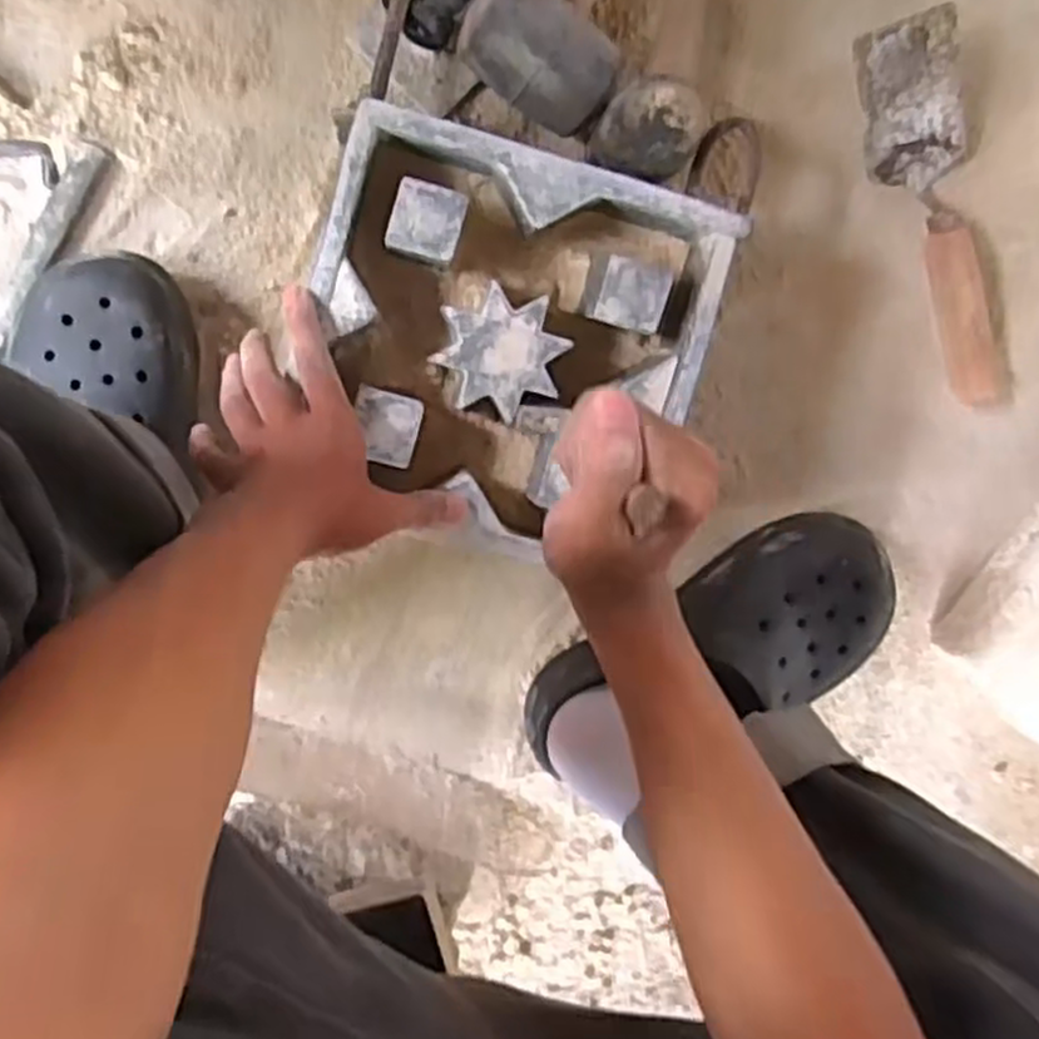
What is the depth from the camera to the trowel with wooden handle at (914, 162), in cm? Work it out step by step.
Opposite edges: (911, 15), (971, 408)
Real span parallel to the image plane ≈ 27.9 cm
Span in pixels = sqrt((971 - 911)^2 + (408 - 15)^2) = 398 px
Focal length ≈ 920 px
Distance = focal length * real span / span in pixels = 920 * 27.9 / 398 = 64.5 cm
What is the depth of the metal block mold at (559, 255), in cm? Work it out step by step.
Opposite edges: (306, 275), (698, 396)
Real span parallel to the image plane ≈ 24.3 cm
Span in pixels = sqrt((698 - 306)^2 + (396 - 275)^2) = 410 px
Distance = focal length * real span / span in pixels = 920 * 24.3 / 410 = 54.5 cm
